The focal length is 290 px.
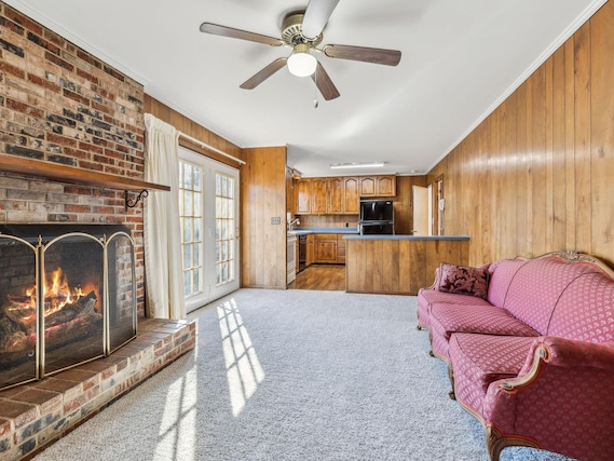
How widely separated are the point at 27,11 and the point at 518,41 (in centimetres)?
319

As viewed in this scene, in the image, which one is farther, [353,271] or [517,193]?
[353,271]

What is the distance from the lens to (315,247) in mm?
7750

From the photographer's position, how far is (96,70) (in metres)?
2.25

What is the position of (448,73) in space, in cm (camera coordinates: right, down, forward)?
(122, -134, 243)

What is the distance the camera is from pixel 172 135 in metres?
2.99

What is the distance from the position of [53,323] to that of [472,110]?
417 cm

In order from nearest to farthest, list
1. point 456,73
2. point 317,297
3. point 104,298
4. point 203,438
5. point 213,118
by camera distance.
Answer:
point 203,438 → point 104,298 → point 456,73 → point 213,118 → point 317,297

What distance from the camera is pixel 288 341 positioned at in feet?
8.74

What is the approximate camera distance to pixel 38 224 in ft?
5.62

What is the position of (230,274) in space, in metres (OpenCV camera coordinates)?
(-1.21, 0.70, 4.60)

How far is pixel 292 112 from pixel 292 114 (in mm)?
67

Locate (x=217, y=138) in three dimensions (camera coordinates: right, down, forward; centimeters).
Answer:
(-126, -130, 410)

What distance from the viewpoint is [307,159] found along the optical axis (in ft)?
18.8

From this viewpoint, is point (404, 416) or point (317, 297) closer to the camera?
point (404, 416)

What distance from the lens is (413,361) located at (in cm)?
225

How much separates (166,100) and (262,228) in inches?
91.3

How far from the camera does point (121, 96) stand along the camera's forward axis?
97.5 inches

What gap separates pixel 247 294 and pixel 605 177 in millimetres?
4067

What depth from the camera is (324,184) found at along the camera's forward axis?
774cm

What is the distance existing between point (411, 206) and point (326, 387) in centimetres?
636

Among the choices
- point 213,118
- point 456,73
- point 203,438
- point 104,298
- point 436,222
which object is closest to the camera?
point 203,438

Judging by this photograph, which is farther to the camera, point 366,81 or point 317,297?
point 317,297
